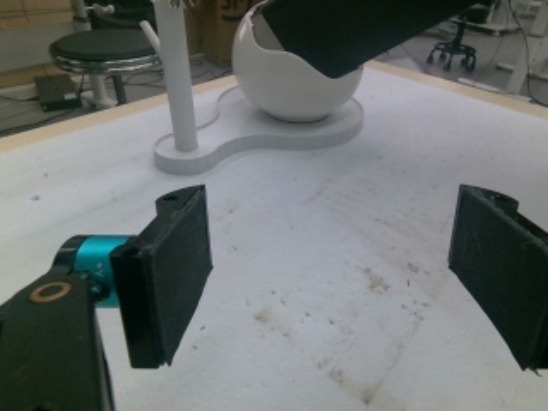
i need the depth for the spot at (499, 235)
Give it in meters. 0.084 m.
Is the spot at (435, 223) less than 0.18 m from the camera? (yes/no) No.
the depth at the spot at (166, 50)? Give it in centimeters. 29.1 cm.
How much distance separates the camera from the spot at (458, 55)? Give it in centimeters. 294.9 cm.
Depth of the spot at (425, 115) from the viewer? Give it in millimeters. 460 mm.
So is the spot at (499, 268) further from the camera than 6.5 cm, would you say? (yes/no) Yes.
